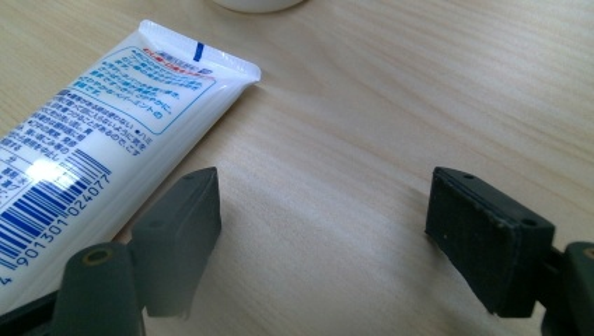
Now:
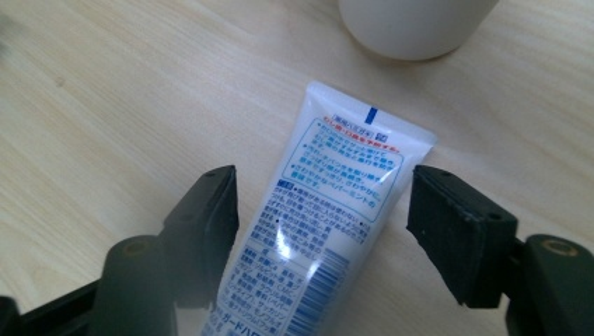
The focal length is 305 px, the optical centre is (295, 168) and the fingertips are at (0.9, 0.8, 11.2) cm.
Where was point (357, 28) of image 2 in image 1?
out of view
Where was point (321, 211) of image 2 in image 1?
[89, 114]
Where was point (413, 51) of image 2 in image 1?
[255, 2]
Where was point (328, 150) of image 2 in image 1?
[133, 71]
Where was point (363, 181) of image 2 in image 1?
[157, 94]
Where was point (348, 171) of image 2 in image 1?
[146, 88]
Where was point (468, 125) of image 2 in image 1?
[304, 69]
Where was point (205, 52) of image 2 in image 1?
[52, 3]
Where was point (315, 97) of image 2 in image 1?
[145, 34]
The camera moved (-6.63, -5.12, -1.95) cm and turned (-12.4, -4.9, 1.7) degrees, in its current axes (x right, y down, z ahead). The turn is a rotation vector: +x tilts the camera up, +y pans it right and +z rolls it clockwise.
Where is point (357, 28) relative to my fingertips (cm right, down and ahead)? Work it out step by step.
Same point in image 1: out of view, so can't triangulate
Estimated depth ≈ 14.1 cm
Right of the camera = (x − centre x) × depth ÷ focal length = (357 − 295) × 14.1 ÷ 305 = 2.9 cm
Down from the camera = (y − centre y) × depth ÷ focal length = (28 − 168) × 14.1 ÷ 305 = -6.5 cm
From the fingertips = (right, down, depth) − fingertips = (2.9, -6.5, 14.1) − (0.9, 0.8, 11.2) = (2.0, -7.3, 2.9) cm
Between the fingers? no
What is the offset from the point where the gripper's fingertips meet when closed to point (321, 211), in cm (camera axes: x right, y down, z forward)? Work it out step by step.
Same point in image 1: (89, 114)
Lens distortion: small
With the camera's turn undone = (89, 114) rotated by (12.4, 4.9, -1.7) degrees = (112, 53)
Shift in x = 112 − 321 = -209 px
Pixels from centre = 112 − 295 = -183 px
Depth = (focal length × move right − pixels from centre × move ahead) ÷ shift = (305 × (-6.63) − (-183) × (-1.95)) ÷ (-209) = (-2022.15 − 356.85) ÷ (-209) = -2379 ÷ (-209) = 11.4 cm
Right of the camera = (x − centre x) × depth ÷ focal length = (321 − 295) × 11.4 ÷ 305 = 1.0 cm
Down from the camera = (y − centre y) × depth ÷ focal length = (211 − 168) × 11.4 ÷ 305 = 1.6 cm
From the fingertips = (right, down, depth) − fingertips = (1.0, 1.6, 11.4) − (0.9, 0.8, 11.2) = (0.1, 0.8, 0.2) cm
Between the fingers? yes
